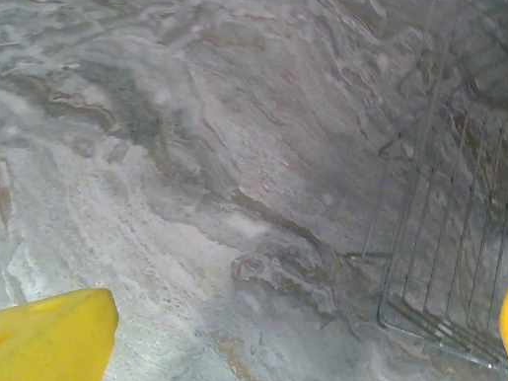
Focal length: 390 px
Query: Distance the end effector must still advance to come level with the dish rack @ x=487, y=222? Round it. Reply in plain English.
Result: 0.30 m in the pointing direction.
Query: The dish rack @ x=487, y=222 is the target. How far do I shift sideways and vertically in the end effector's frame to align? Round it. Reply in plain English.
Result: Move the gripper 0.20 m right and 0.17 m down.
